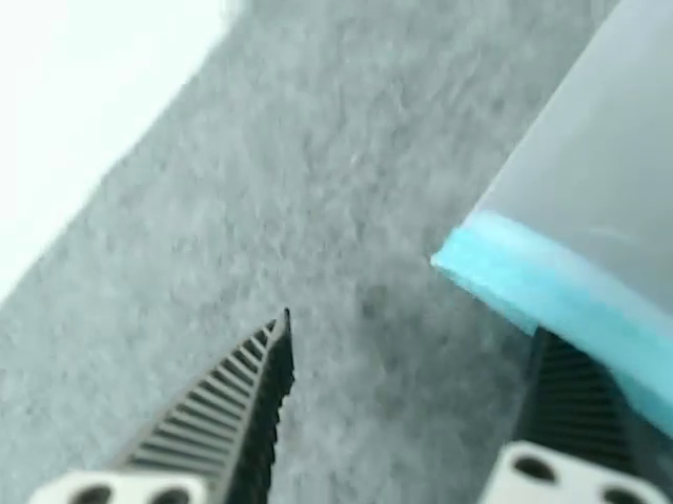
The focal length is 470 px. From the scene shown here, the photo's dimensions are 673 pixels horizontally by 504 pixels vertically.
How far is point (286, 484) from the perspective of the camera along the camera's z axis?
0.157m

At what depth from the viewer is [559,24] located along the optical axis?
16.0 centimetres

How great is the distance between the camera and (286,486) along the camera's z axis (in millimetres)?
157
